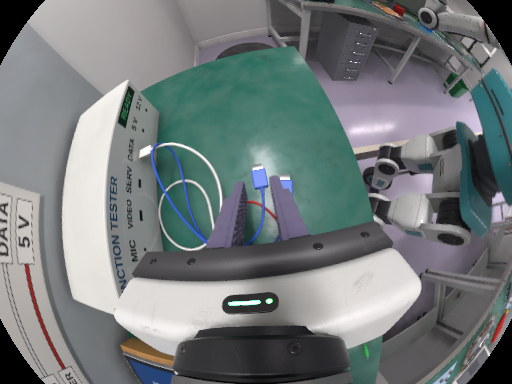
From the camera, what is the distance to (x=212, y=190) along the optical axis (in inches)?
10.28

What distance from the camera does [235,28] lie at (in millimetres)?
1329

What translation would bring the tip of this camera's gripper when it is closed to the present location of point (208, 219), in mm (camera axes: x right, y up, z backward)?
(-75, -47, -44)

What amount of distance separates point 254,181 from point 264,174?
18mm

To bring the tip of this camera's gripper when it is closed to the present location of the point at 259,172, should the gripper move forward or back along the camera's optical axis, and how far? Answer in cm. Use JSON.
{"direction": "forward", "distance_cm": 4.0}

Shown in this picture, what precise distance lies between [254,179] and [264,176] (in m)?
0.015

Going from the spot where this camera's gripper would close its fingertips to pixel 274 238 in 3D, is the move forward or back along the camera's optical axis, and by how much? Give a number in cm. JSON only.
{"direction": "forward", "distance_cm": 2.9}

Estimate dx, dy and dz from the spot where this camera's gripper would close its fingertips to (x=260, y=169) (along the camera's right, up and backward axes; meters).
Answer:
(0.004, 0.027, -0.041)

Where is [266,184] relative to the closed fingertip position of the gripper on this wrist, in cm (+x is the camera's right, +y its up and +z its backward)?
(1.2, 0.5, -3.5)

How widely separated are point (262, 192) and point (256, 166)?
0.041m

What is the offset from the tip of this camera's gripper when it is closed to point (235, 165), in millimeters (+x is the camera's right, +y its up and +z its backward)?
(-35, 36, -58)

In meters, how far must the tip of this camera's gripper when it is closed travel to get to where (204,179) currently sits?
0.104

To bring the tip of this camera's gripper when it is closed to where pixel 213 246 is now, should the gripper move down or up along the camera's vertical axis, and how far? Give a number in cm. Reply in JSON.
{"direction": "down", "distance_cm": 3.8}

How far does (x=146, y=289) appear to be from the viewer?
0.056 m

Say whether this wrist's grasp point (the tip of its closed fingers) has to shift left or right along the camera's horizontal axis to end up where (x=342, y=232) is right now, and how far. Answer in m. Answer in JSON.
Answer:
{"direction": "right", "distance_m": 0.038}

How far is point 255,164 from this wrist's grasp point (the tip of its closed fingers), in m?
0.066

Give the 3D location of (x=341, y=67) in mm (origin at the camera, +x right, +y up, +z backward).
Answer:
(715, 1041, -1049)

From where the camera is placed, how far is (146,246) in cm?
20.7

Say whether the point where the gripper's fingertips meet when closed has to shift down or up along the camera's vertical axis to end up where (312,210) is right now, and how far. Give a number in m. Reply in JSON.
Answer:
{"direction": "down", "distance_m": 0.032}

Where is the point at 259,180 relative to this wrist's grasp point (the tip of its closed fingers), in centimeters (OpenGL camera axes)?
(0.3, 1.1, -3.7)
